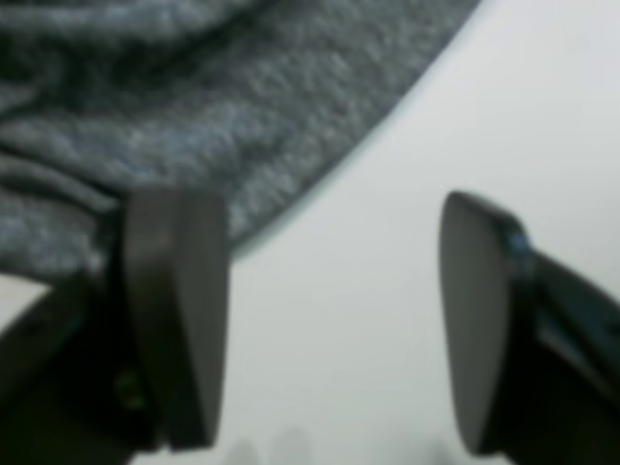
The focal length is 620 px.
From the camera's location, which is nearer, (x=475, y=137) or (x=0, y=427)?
(x=0, y=427)

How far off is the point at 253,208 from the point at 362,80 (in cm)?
5.4

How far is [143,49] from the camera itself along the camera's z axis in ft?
0.609

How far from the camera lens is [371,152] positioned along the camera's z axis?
19.7 cm

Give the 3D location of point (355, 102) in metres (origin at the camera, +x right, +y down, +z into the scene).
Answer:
(0.015, -0.040, 0.199)

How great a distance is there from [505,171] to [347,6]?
7.3 cm

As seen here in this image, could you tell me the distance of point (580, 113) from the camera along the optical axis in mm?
213

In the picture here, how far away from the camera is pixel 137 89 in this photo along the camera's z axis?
186 millimetres

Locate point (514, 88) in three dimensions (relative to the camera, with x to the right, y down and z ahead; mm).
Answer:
(69, -48, 210)

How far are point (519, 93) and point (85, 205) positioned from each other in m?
0.143

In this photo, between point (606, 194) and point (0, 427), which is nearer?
point (0, 427)

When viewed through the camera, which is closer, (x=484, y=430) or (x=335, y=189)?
(x=484, y=430)

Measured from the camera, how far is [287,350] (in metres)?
0.183

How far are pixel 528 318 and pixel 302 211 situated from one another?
0.381 feet

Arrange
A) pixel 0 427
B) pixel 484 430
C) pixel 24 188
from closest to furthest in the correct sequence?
pixel 0 427, pixel 484 430, pixel 24 188

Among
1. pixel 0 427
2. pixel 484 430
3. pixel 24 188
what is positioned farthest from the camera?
pixel 24 188

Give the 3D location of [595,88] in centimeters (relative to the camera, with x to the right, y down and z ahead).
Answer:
(9.9, -4.9, 21.6)

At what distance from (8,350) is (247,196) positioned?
4.53 inches

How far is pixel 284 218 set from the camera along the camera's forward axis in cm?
18.8

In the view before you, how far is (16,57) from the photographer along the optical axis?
6.97 inches

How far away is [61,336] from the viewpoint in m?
0.077

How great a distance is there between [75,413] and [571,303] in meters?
0.065

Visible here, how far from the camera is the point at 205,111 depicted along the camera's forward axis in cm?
18.9
